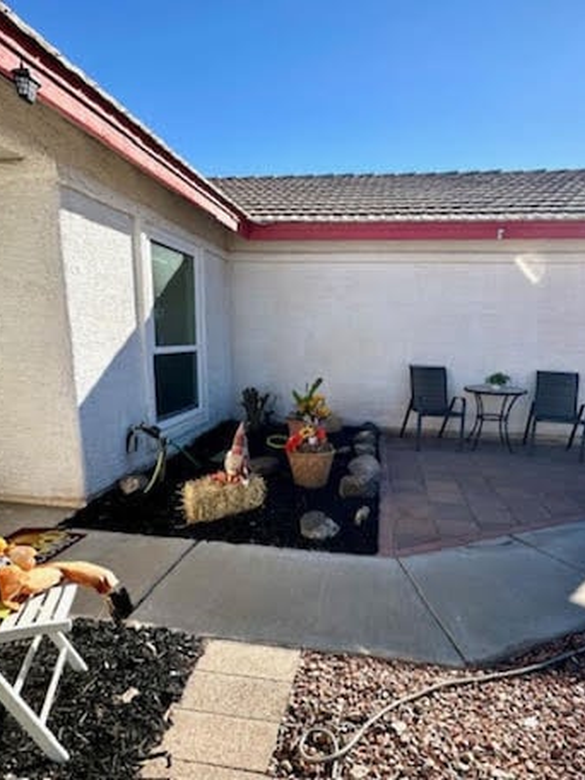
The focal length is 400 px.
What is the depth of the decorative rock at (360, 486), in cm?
335.7
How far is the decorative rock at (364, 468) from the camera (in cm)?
360.4
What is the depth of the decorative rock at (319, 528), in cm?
279.1
